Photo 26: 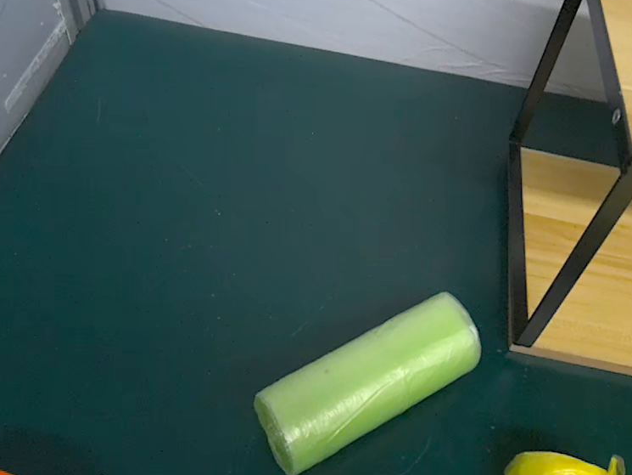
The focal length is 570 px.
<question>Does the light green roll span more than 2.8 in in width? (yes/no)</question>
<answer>no</answer>
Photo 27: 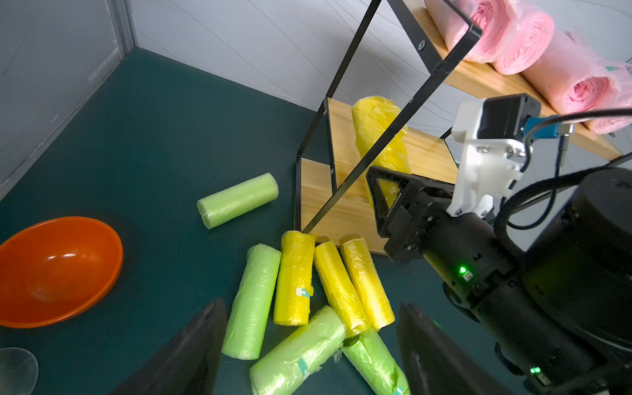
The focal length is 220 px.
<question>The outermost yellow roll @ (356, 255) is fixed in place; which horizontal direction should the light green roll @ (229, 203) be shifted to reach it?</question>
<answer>right</answer>
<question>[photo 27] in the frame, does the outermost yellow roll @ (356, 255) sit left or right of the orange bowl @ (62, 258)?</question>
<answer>right</answer>
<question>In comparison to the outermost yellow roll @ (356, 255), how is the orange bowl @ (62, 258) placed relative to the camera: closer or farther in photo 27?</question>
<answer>closer</answer>
